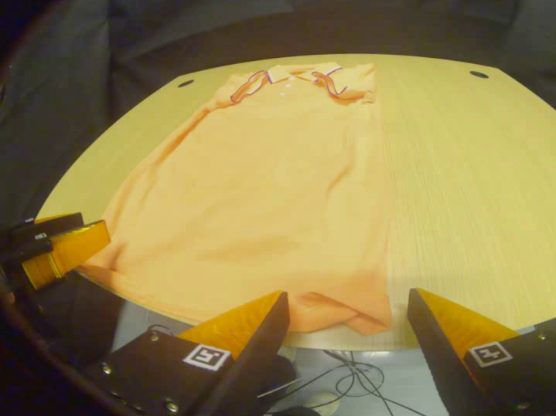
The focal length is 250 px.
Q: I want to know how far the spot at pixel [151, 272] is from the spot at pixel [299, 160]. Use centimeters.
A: 20 centimeters
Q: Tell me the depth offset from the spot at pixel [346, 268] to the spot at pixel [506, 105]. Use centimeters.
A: 10 centimeters
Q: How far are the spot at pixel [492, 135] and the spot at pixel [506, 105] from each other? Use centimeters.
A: 16 centimeters
